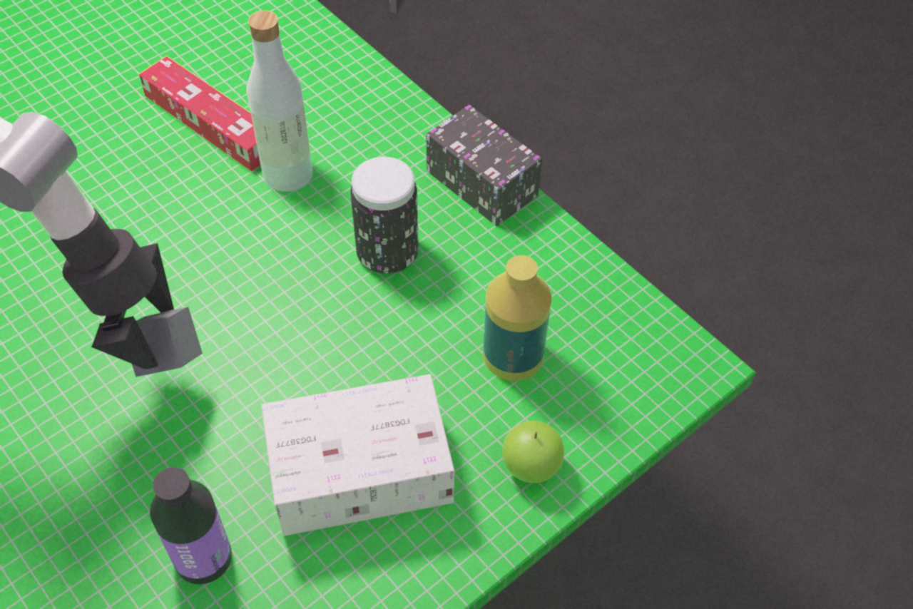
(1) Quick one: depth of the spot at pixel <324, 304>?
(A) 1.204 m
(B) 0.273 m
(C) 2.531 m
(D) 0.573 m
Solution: A
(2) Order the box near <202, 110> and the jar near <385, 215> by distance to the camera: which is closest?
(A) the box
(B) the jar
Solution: B
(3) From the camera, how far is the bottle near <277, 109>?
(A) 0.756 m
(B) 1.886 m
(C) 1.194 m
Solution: C
